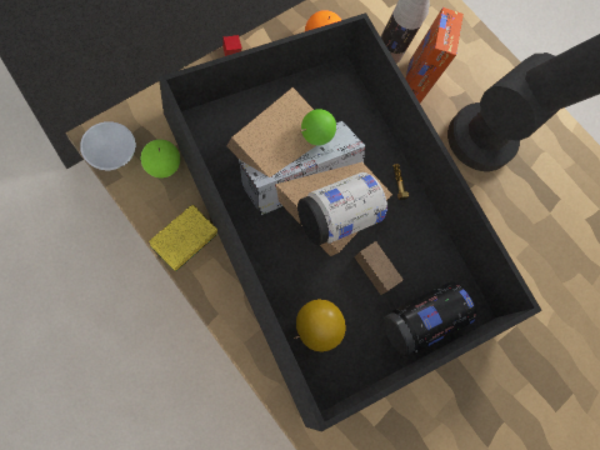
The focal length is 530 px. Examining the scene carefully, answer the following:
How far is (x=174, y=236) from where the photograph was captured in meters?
0.872

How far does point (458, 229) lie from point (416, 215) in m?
0.079

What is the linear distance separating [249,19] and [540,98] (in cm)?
92.2

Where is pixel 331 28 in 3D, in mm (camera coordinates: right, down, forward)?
(57, -354, 947)

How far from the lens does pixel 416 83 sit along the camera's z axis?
3.334ft

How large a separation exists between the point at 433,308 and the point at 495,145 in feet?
1.152

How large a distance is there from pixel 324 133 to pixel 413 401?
18.43 inches

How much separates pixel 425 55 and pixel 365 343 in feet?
1.733

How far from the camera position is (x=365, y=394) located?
31.97 inches

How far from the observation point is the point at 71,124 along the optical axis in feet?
4.419

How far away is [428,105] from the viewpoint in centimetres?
107.7

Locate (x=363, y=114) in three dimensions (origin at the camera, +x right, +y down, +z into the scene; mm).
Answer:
(124, -218, 1040)

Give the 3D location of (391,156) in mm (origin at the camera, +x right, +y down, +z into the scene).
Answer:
(177, -131, 1023)

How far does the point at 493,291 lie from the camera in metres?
0.936

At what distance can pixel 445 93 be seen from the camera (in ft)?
3.589

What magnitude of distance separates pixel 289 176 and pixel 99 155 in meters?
0.340

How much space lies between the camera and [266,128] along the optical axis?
0.889m

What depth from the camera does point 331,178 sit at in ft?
2.986
